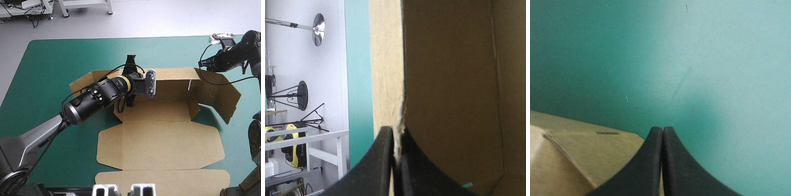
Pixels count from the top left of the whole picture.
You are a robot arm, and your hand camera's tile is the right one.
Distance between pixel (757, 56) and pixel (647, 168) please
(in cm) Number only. 23.6
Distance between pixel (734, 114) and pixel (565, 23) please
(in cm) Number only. 28.2
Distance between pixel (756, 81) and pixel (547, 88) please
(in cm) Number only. 30.7
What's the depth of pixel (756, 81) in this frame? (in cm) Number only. 25.9
